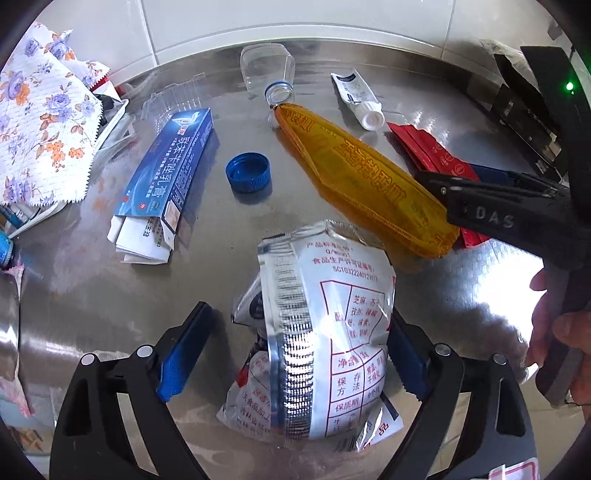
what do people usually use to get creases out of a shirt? an iron or a steamer
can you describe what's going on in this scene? a black gripper is reaching over a shiny metal surface scattered with packaging, including a crumpled silver packet, a blue box, a white tube and some colourful wrappers. a floral cloth sits at the left, and a hand is visible at the right edge near a black device. white tiles run along the back.
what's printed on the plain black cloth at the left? it's not plain black, it's white with flowers
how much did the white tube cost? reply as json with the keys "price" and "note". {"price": null, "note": "can't tell the price from the photo"}
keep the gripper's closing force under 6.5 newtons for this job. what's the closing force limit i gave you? 6.5 newtons
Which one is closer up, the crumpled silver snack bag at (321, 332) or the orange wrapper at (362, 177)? crumpled silver snack bag
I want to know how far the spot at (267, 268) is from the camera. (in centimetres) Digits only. 6.7
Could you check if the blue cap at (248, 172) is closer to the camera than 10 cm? No.
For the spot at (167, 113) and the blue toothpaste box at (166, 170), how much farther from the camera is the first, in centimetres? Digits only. 8.8
